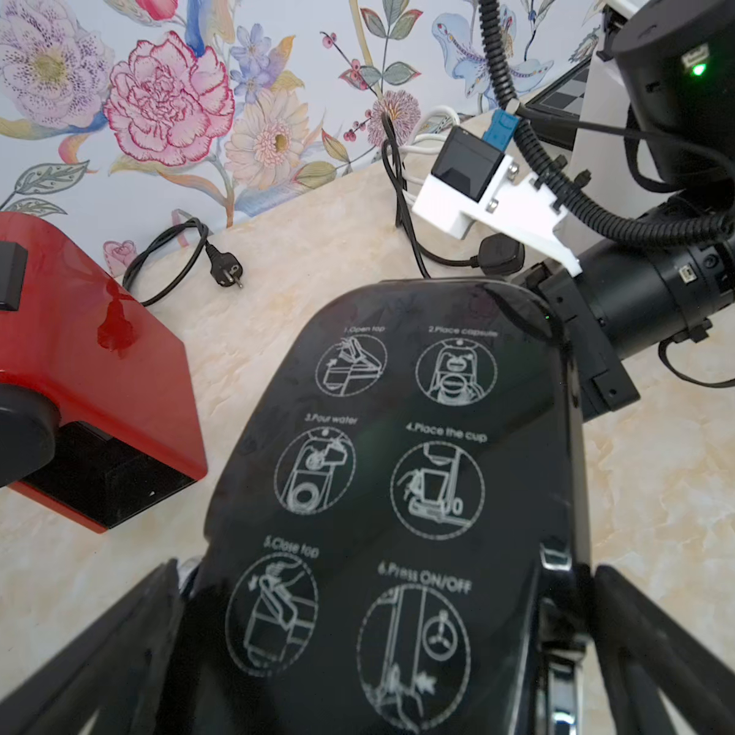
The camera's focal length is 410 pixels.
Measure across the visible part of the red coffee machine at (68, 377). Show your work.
Physical size ≈ 18.5 cm
Endpoints: (24, 494), (108, 275)
Size in pixels = √((108 - 24)² + (494 - 275)²) = 235 px
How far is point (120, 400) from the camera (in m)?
0.315
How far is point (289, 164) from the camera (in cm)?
61.9
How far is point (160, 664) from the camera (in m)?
0.085
